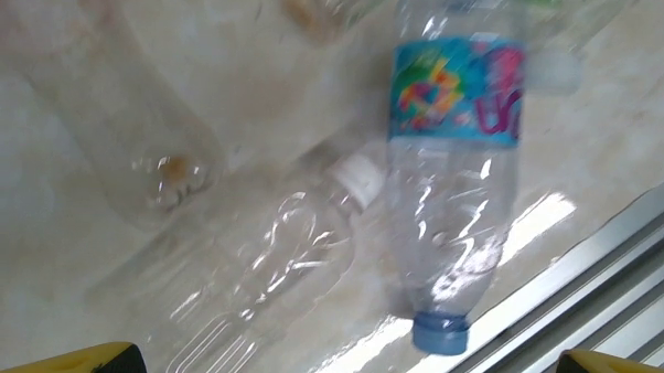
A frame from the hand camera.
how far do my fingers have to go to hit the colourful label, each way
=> 5 cm right, then 3 cm up, then 14 cm forward.
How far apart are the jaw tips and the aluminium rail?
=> 25 cm.
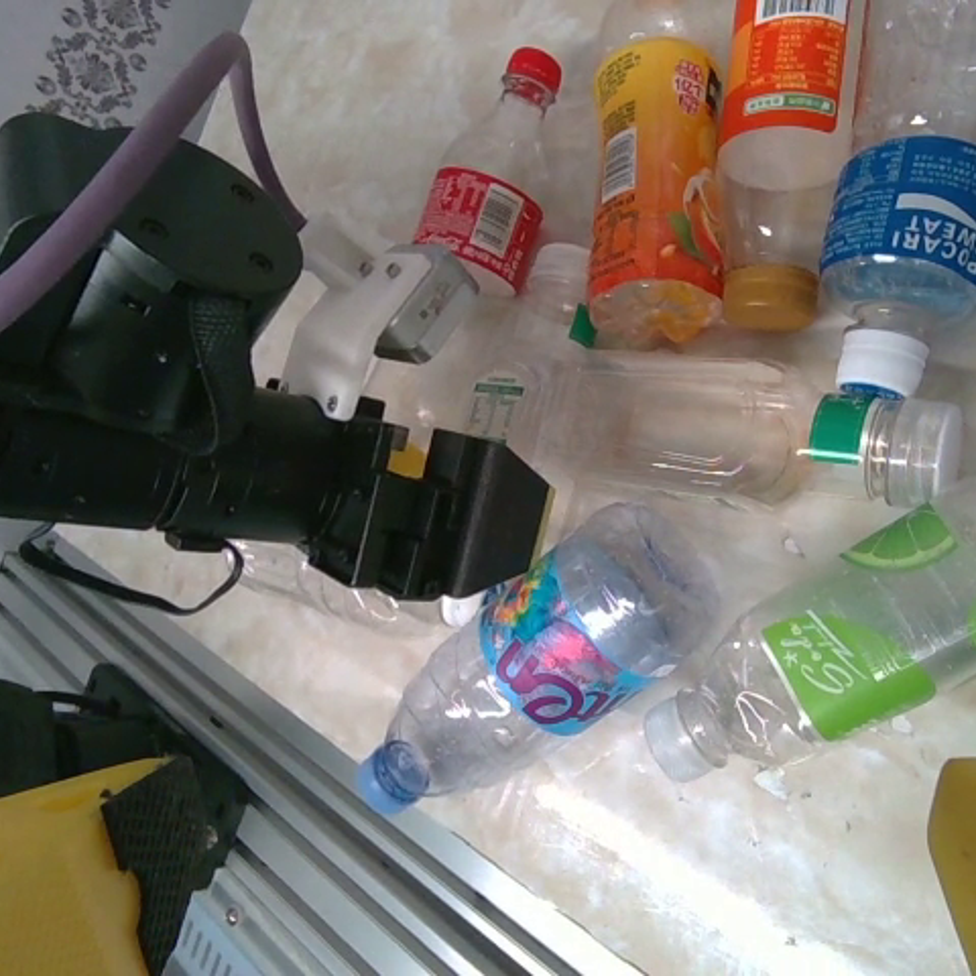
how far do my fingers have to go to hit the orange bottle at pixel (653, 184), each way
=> 4 cm right, then 4 cm up, then 30 cm forward.
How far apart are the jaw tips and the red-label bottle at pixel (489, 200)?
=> 37 cm.
